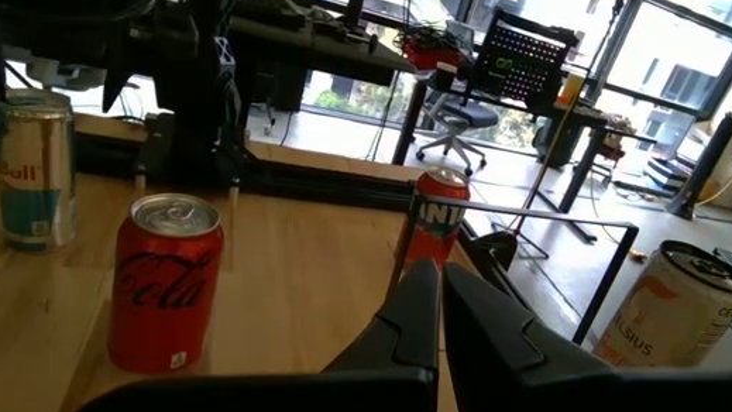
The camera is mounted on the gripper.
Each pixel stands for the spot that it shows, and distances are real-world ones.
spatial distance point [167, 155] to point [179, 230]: 12.8 in
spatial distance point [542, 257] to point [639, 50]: 107.9 in
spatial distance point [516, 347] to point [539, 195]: 145.6 in
